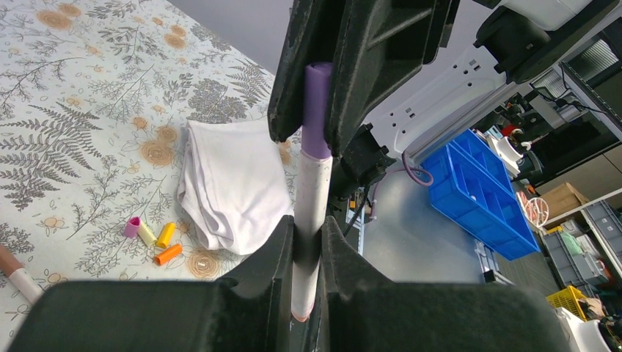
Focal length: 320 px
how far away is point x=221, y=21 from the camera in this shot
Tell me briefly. Estimated at 29 in.
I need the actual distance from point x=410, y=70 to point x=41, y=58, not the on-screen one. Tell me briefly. approx 20 in
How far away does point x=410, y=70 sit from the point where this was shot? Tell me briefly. Around 5 in.
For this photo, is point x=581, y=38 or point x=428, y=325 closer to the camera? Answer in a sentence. Point x=428, y=325 is closer to the camera.
